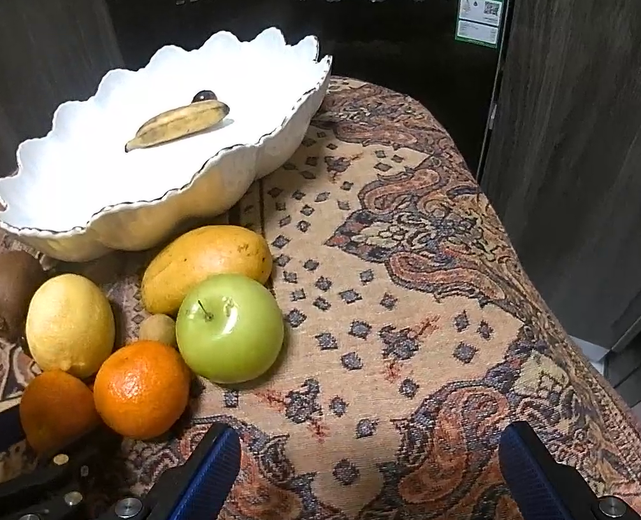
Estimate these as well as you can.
<question>Estimate depth: point (357,116).</question>
<answer>12.9 inches.</answer>
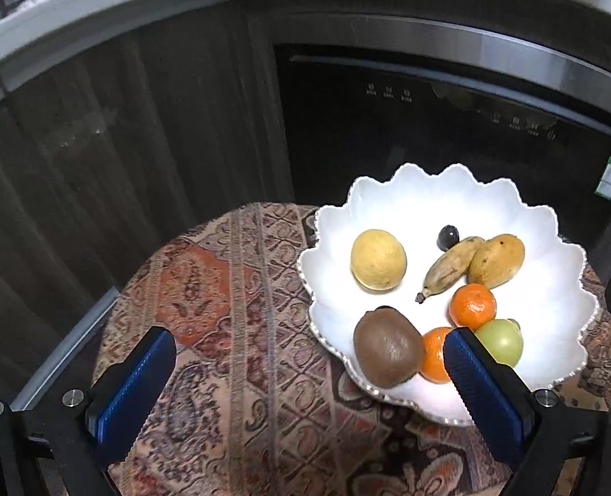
<question>Estimate depth: point (518,80).</question>
<answer>12.4 inches.</answer>
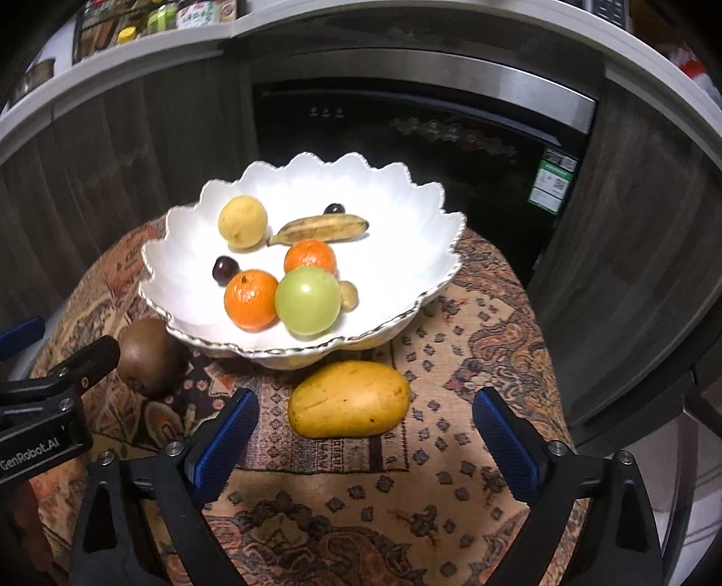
<question>Estimate depth: point (518,252).</question>
<answer>14.7 inches.</answer>
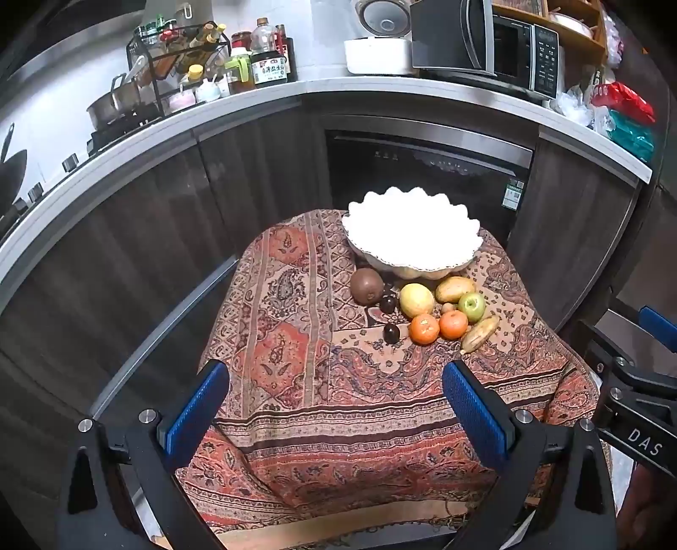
<question>Estimate depth: point (256,442).</question>
<answer>11.2 inches.</answer>
